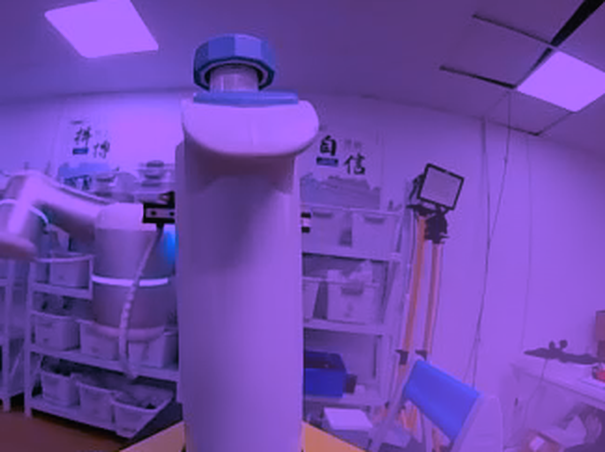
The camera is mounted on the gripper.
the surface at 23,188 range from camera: 0.65m
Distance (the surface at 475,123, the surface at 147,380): 3.18m
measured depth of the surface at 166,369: 2.12m
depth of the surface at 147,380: 2.32m
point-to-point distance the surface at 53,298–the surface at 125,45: 1.98m
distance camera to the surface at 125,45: 2.27m
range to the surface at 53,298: 2.57m
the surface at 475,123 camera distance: 2.98m
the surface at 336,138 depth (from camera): 2.90m
